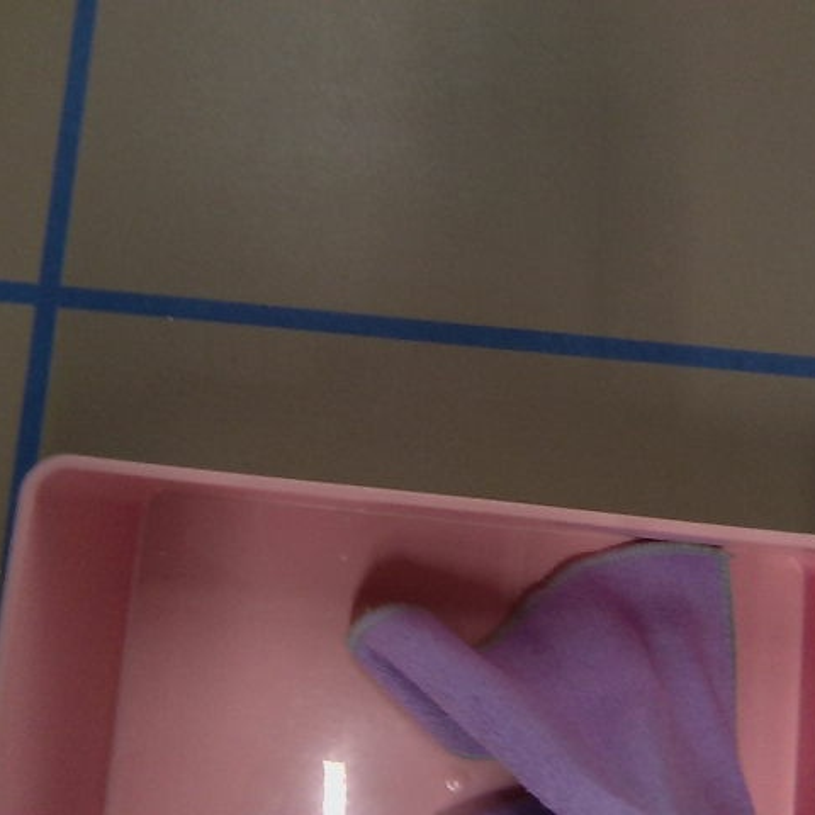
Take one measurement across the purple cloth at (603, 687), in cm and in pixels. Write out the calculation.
Real size ≈ 14.6 cm
Endpoints: (408, 709), (732, 674)
Apparent size = sqrt((732 - 408)^2 + (709 - 674)^2) = 326 px
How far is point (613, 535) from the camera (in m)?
0.36
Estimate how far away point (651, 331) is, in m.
0.37
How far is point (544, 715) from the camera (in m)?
0.30
